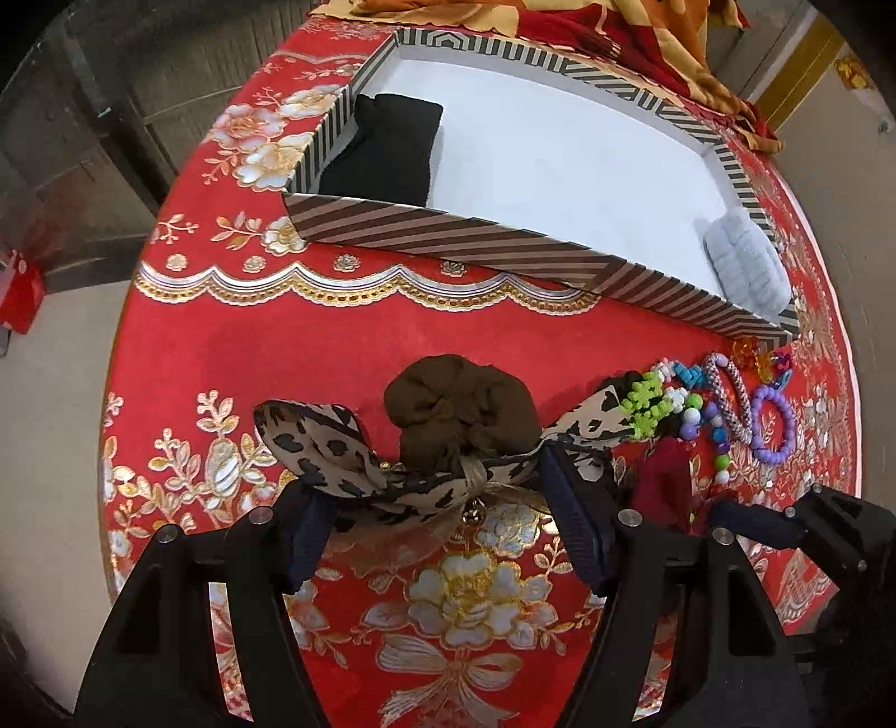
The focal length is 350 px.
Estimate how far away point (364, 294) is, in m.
0.154
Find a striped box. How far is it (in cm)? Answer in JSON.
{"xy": [481, 240], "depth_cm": 13.9}
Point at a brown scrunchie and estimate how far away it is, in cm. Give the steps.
Location: (460, 414)
Edge pixels: (396, 426), (528, 390)
Apparent size = sqrt((528 - 396)^2 + (426 - 390)^2) = 137 px
Physical size ≈ 4.6 cm
Depth = focal length * physical size / apparent size = 350 * 4.6 / 137 = 11.8 cm
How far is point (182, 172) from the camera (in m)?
0.149
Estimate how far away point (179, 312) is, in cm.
13.8
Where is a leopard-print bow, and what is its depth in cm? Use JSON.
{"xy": [358, 458], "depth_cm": 9.2}
